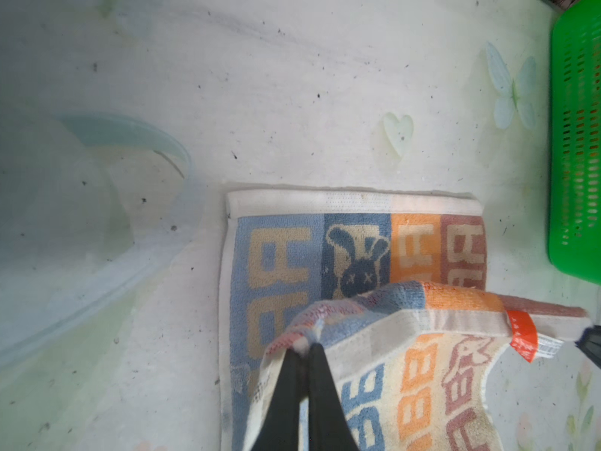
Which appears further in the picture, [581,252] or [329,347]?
[581,252]

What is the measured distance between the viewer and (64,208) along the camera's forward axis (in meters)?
0.12

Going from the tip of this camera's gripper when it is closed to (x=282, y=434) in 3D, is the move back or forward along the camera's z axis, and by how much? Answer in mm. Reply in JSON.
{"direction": "back", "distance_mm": 35}

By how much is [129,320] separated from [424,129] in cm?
24.6

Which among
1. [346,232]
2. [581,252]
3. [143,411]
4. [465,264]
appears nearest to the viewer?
[143,411]

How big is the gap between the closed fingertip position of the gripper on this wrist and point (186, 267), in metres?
0.08

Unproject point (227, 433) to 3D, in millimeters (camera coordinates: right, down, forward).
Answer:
(-44, 116, 156)

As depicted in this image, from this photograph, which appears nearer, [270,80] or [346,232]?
[270,80]

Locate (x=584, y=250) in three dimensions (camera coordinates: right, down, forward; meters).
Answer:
(0.322, 0.027, 0.282)

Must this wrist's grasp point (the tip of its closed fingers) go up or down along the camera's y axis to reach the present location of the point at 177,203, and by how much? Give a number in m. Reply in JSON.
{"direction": "up", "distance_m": 0.059}

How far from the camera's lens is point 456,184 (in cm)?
23.9

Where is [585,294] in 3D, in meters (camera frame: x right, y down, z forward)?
(0.432, 0.096, 0.378)

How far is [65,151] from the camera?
118 mm

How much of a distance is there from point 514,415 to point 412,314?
0.981 feet

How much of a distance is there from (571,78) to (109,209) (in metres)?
0.46

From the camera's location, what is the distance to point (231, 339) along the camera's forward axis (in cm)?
15.4

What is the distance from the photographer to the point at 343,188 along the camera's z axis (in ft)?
0.60

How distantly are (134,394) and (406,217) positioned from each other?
210mm

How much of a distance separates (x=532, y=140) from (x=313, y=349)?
36.9 cm

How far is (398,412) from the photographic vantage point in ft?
0.59

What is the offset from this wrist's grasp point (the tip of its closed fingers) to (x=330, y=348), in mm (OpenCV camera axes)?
(12, 2, 16)

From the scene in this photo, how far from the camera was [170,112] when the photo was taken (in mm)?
135

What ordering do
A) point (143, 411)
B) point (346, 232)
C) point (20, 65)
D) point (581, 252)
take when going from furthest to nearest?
point (581, 252) > point (346, 232) > point (143, 411) > point (20, 65)

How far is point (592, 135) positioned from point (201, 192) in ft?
1.32

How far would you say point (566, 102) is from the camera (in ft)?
0.95

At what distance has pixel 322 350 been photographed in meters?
0.09

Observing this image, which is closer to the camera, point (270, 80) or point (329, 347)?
point (329, 347)
